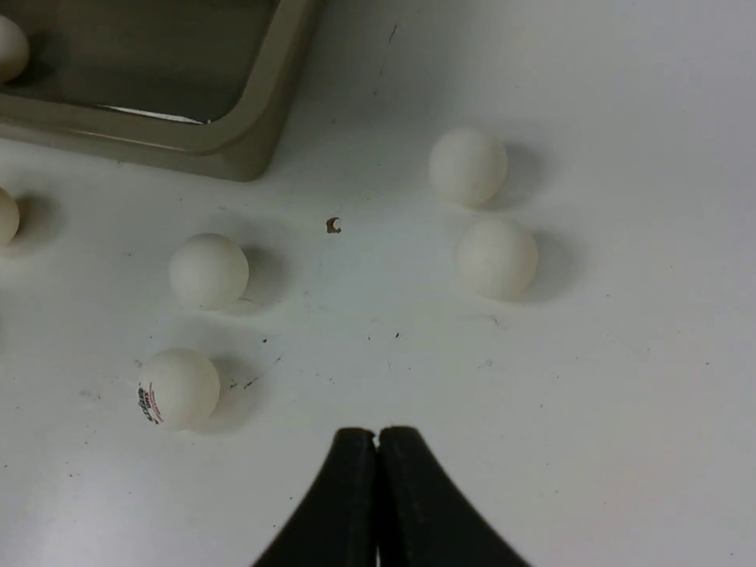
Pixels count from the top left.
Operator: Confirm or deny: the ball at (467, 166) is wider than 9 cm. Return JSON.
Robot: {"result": false}
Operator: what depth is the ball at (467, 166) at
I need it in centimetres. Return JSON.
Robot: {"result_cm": 35.8}
